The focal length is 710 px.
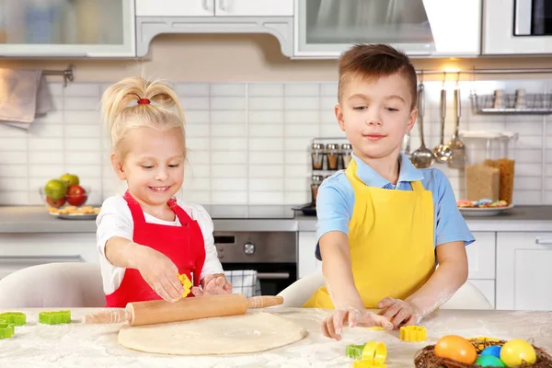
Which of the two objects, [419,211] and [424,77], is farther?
[424,77]

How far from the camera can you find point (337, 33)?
2.73m

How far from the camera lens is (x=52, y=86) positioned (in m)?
3.05

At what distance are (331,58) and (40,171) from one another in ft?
4.42

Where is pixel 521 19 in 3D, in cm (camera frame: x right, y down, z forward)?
(93, -62, 268)

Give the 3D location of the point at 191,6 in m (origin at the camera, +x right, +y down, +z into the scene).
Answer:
(-0.32, -0.67, 2.68)

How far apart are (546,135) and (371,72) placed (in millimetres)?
1922

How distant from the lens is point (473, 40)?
2707 millimetres

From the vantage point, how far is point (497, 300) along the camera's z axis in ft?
8.39

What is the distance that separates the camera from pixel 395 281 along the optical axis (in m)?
1.41

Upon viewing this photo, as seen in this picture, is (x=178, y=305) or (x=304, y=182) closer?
(x=178, y=305)

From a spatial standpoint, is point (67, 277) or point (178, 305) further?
point (67, 277)

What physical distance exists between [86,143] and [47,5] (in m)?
0.61

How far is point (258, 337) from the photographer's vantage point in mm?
1062

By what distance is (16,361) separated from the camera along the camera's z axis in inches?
37.6

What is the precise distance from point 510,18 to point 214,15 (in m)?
1.12

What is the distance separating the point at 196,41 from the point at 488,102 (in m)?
1.27

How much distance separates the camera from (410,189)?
1.46m

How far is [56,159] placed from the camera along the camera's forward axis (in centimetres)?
306

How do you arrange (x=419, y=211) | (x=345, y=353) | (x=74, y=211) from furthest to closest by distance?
(x=74, y=211), (x=419, y=211), (x=345, y=353)

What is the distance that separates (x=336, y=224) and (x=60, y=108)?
2.07 meters

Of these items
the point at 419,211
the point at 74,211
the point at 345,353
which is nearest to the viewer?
the point at 345,353

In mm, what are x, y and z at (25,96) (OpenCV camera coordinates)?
(-1051, -368, 2977)
